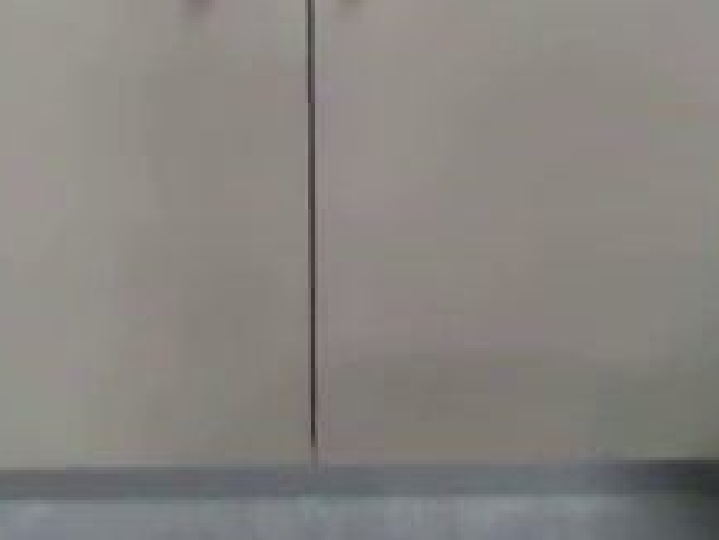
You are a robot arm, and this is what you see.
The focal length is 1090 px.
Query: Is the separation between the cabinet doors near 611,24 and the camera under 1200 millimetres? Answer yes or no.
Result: Yes
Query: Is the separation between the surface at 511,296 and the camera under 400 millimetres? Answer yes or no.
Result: No
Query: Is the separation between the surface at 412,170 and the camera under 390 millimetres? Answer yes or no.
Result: No
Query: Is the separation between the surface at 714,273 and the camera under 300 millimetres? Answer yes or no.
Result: No
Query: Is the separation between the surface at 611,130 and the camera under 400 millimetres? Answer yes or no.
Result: No
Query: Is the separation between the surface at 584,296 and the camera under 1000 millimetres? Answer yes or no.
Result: Yes
